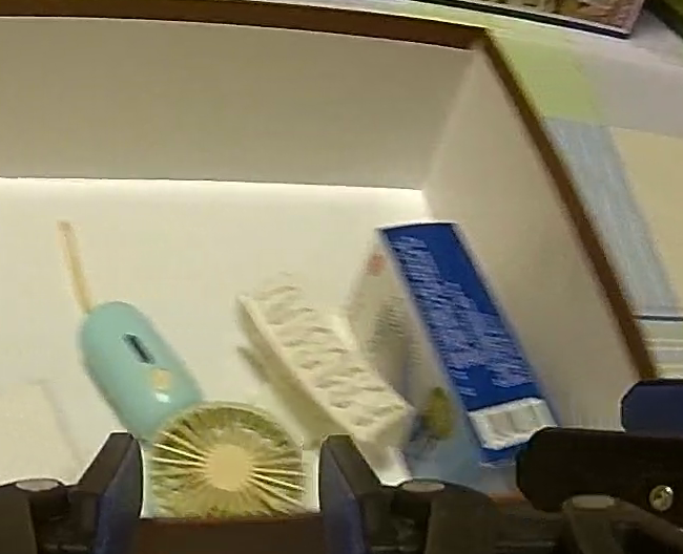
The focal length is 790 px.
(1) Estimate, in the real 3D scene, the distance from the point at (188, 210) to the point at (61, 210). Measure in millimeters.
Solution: 68 mm
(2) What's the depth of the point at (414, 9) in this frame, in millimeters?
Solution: 598 mm
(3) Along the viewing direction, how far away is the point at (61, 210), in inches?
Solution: 15.4 in
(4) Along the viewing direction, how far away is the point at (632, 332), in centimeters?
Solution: 27.4 cm
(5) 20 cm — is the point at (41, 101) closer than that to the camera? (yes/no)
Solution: no
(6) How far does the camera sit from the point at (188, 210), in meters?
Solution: 0.412 m
